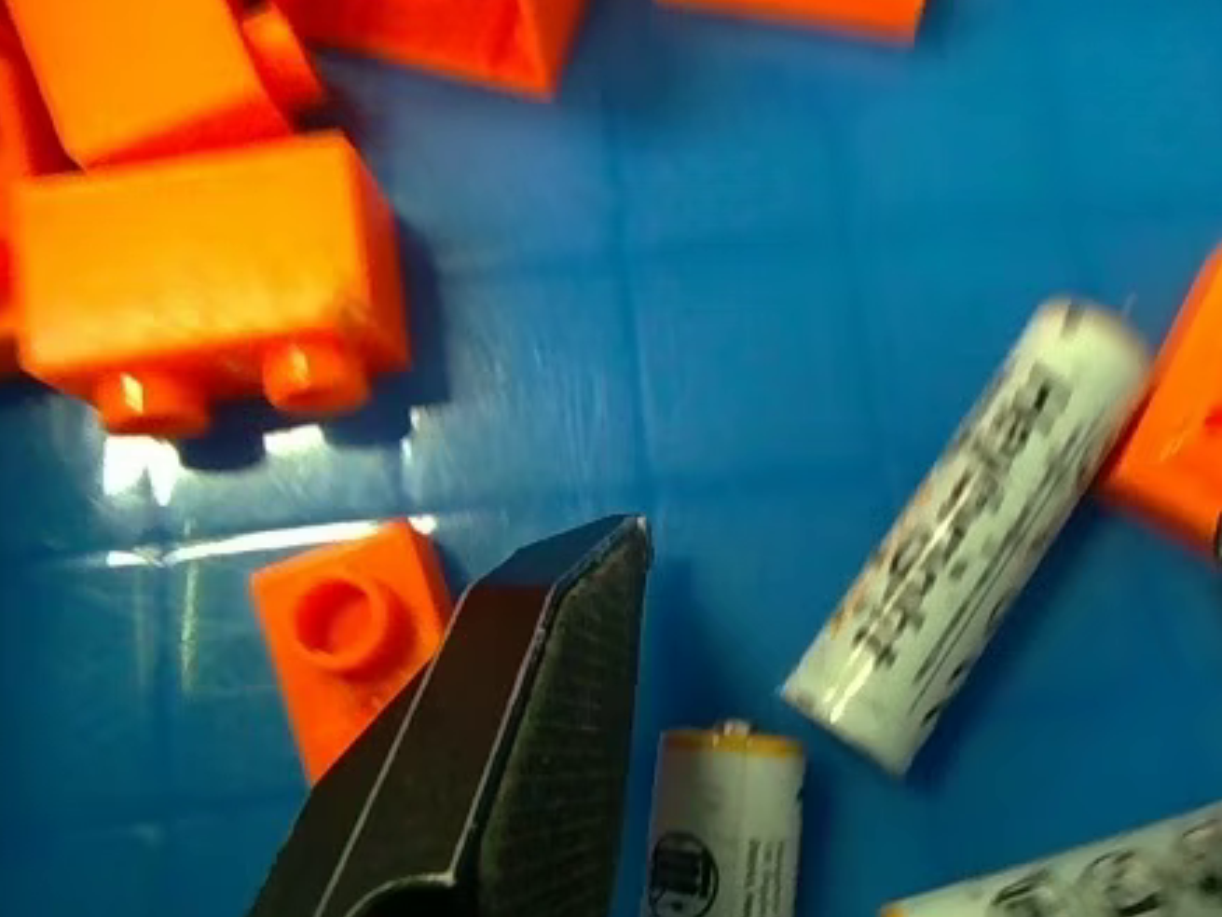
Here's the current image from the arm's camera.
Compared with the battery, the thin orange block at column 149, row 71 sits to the left in the photo.
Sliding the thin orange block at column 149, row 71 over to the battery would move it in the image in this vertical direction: down.
